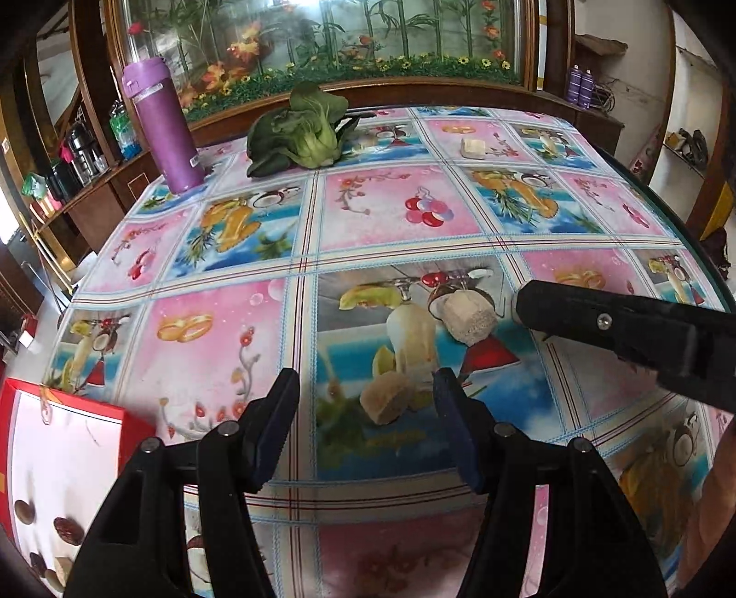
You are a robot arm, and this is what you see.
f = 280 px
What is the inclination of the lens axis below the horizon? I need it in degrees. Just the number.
51
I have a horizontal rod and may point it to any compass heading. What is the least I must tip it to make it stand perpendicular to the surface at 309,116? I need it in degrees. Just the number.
30
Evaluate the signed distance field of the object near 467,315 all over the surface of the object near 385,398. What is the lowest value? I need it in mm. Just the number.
29
